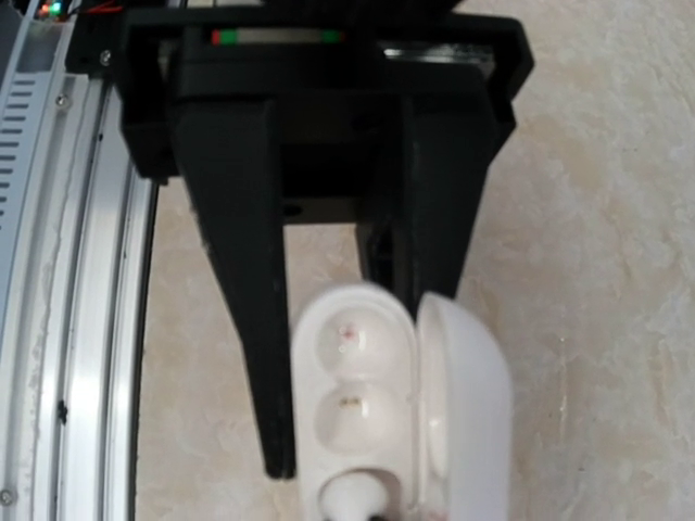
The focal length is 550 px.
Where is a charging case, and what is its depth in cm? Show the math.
Pixel: (404, 402)
Edges: (294, 402), (512, 402)
Size in the image = 512 - 294 = 218 px
Real size ≈ 3.9 cm
Depth = focal length · real size / size in the image = 550 · 3.9 / 218 = 9.8 cm
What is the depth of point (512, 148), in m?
0.431
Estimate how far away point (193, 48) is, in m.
0.109
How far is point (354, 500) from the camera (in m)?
0.095
